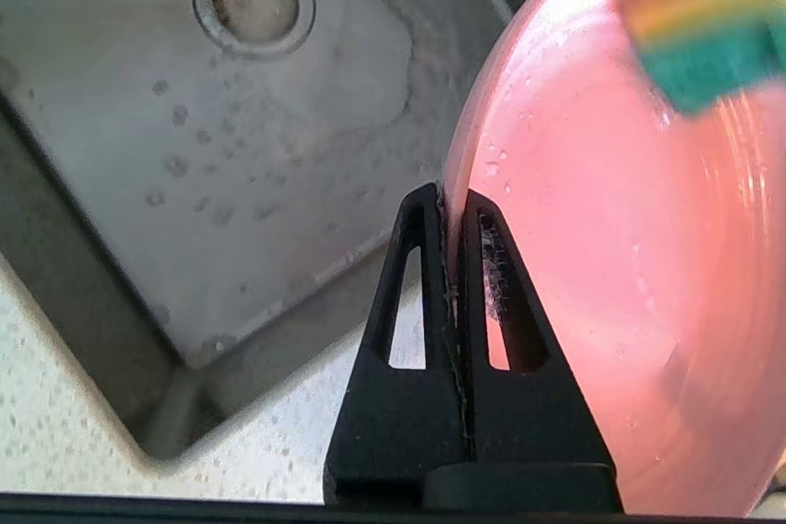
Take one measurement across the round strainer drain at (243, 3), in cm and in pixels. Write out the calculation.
Real span ≈ 11.2 cm
Edge pixels: (193, 3), (313, 3)
Span in the image = 313 - 193 = 120 px
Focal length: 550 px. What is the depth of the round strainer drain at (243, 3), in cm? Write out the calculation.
Distance = focal length · real span / span in the image = 550 · 11.2 / 120 = 51.3 cm
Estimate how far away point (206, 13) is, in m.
0.504
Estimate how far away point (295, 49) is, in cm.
52.9
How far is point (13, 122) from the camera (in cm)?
44.2
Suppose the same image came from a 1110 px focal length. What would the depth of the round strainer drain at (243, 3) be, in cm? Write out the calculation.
Distance = focal length · real span / span in the image = 1110 · 11.2 / 120 = 103.6 cm
